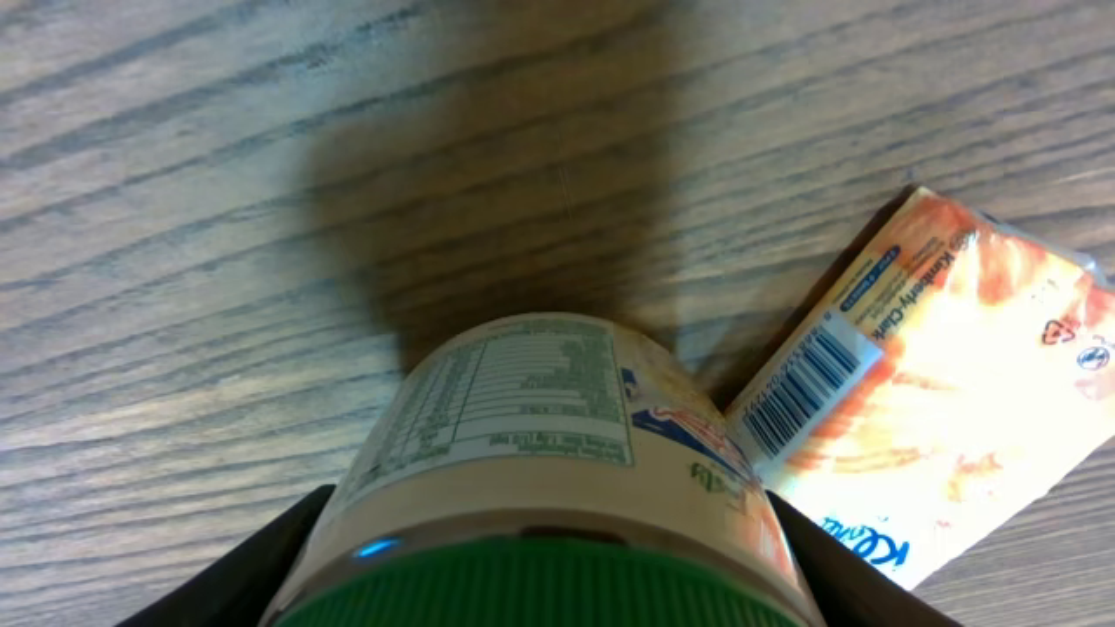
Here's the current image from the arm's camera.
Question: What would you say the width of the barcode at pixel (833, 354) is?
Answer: The breadth of the barcode at pixel (833, 354) is about 13mm.

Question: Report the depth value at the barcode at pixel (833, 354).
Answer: The estimated depth of the barcode at pixel (833, 354) from the camera is 108mm.

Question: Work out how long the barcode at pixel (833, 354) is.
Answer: A ruler laid along the barcode at pixel (833, 354) would read about 29mm.

